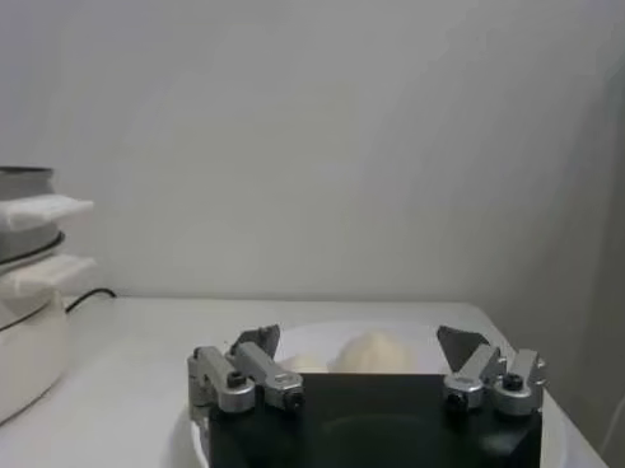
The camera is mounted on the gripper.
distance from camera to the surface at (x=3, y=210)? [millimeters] 351 millimeters
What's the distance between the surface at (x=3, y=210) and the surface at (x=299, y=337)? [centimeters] 30.5 centimeters
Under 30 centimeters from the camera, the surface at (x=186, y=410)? no
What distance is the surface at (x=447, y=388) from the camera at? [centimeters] 14.5 centimeters
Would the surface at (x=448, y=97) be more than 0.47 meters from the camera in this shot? yes
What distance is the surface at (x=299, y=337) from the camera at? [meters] 0.493 meters
